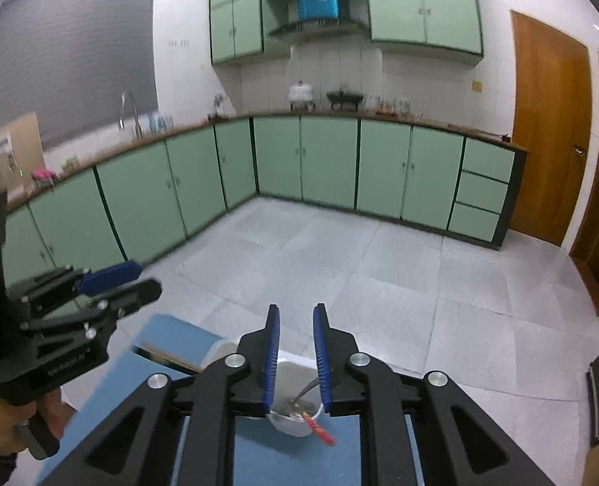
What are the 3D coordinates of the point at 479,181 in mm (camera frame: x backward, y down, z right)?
(-1361, -413, 1200)

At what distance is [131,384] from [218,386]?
0.461 metres

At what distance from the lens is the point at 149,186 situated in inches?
52.57

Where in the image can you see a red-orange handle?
[319,428]

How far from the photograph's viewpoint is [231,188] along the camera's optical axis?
202.1 cm

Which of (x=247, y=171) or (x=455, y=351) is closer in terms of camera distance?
(x=455, y=351)

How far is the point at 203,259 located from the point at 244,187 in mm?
876

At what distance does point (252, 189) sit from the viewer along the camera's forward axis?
2285mm

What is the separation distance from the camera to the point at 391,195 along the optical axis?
5.768ft

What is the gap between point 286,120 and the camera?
1.846 meters

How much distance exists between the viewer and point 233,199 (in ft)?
6.801

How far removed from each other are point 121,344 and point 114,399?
849 mm

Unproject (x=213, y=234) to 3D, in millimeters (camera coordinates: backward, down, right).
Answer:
(-1797, -62, -627)

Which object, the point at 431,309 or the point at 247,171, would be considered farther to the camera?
the point at 247,171

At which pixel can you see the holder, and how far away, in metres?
(294, 418), 0.226 metres

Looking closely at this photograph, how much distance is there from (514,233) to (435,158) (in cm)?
118.3

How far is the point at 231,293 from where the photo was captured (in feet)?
4.201

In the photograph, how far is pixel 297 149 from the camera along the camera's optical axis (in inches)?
76.30

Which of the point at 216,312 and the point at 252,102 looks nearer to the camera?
the point at 216,312
